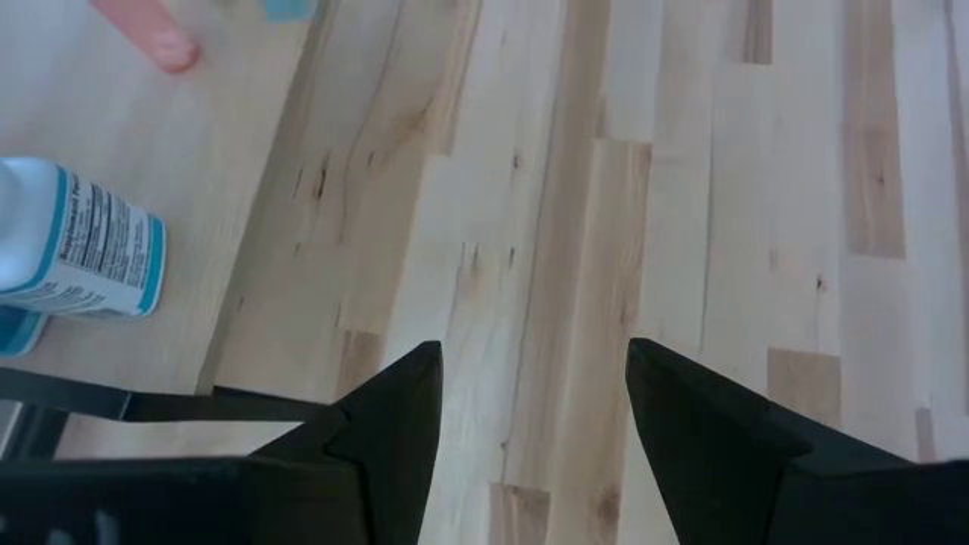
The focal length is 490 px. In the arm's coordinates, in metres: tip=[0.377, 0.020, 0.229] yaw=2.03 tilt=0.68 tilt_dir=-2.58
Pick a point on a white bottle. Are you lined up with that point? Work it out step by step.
White bottle: pixel (82, 242)
Going straight down, the gripper lands at: (535, 418)
Error right in the picture ≈ -0.164 m
Error up in the picture ≈ 0.053 m
Picture right, in the arm's axes = (cos(yaw), sin(yaw)) = (cos(2.03), sin(2.03)) = (-0.443, 0.896)
Picture up, in the arm's axes = (-sin(yaw), cos(yaw)) = (-0.896, -0.443)
Move = error right × picture right + error up × picture up = -0.164 × (-0.443, 0.896) + 0.053 × (-0.896, -0.443) = (0.025, -0.170) m
New position = tip + move = (0.377, 0.020) + (0.025, -0.170) = (0.402, -0.150) m
Distance to move = √(0.025² + (-0.170)²) = 0.172 m
Lined up (within 0.02 m)? 0.172 ≥ 0.02, so no
